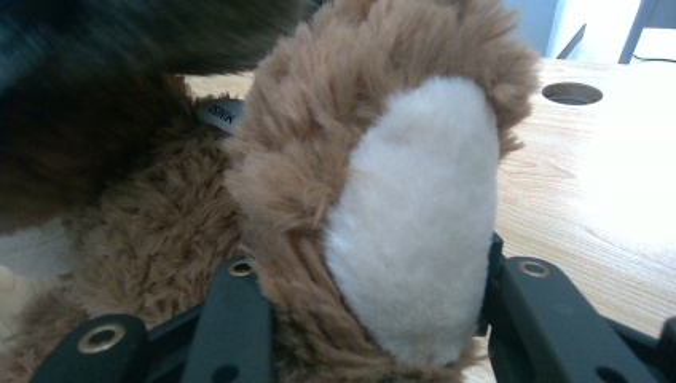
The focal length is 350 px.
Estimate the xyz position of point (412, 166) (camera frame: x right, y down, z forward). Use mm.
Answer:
(14, -5, 65)

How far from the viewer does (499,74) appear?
67mm

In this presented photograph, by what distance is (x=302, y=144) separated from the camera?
0.229ft

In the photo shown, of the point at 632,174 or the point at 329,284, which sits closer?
the point at 329,284

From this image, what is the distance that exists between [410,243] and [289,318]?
0.027 meters

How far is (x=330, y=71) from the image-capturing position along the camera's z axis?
0.068 meters

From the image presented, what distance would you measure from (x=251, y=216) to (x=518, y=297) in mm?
54

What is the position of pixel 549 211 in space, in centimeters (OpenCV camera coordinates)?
(13.6, 1.3, 22.1)

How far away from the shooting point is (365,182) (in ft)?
0.217

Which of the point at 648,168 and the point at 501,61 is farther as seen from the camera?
the point at 648,168

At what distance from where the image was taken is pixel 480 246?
69mm

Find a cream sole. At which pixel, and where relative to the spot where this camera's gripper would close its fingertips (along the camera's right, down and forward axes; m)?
(415, 216), offset (0.006, -0.002, -0.048)

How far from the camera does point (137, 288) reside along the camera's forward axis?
3.86 inches

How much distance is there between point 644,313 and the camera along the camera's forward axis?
162 mm

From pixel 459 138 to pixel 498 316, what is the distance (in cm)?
3.8

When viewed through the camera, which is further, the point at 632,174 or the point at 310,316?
the point at 632,174

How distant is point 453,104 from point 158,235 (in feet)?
0.281

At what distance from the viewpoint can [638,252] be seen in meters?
0.187
